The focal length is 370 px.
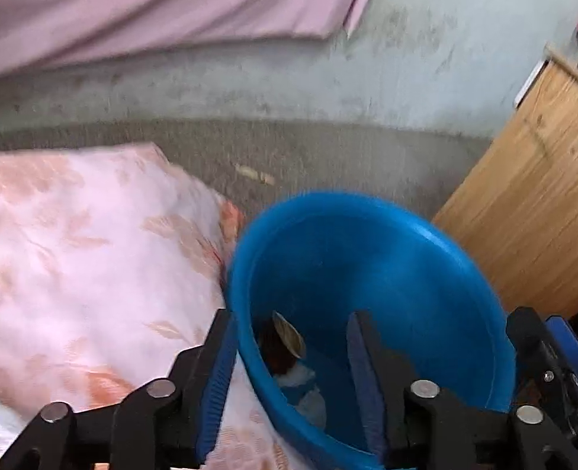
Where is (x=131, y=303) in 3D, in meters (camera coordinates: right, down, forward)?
(-0.086, 0.038, 0.184)

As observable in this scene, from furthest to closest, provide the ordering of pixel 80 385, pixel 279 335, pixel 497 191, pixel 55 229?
pixel 497 191
pixel 279 335
pixel 55 229
pixel 80 385

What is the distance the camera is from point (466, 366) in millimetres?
319

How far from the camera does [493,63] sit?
1584mm

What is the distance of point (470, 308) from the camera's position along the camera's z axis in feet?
1.13

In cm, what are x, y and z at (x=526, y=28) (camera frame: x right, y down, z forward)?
(132.9, -114.3, 146.0)

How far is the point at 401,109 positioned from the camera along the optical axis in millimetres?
1591

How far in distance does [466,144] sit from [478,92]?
327 millimetres

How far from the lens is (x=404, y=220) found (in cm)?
37.7

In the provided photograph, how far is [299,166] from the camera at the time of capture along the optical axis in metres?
1.19

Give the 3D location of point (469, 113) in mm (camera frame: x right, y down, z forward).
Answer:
(1060, -708, 1866)

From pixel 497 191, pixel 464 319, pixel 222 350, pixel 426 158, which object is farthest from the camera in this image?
pixel 426 158

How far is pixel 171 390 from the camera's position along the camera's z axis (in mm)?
76

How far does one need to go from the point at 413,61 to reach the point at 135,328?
1.56 metres

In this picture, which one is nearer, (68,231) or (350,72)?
(68,231)

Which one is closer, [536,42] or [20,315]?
[20,315]

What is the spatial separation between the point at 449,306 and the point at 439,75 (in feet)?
4.96

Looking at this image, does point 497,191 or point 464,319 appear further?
point 497,191

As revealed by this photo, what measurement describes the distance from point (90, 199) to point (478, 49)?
1.88m

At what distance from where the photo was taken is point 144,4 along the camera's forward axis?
27.73 inches

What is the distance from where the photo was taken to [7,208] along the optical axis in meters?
0.19

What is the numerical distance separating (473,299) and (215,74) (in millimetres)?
1008

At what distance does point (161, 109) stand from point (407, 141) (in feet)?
3.67
